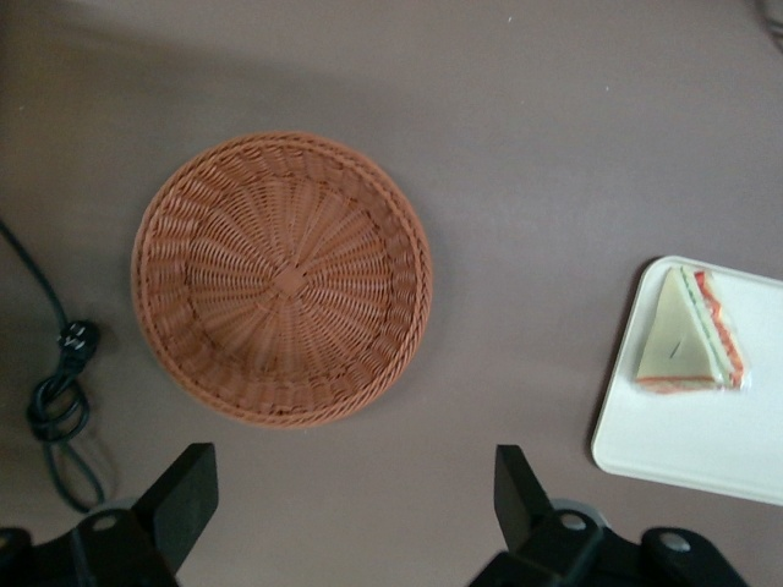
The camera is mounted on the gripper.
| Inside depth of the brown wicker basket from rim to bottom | 4.6 cm |
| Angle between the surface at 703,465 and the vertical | 88 deg |
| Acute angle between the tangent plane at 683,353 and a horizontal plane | 88 deg |
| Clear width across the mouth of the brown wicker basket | 27.5 cm |
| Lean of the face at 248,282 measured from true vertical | 90 deg |
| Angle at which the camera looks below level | 82 deg |
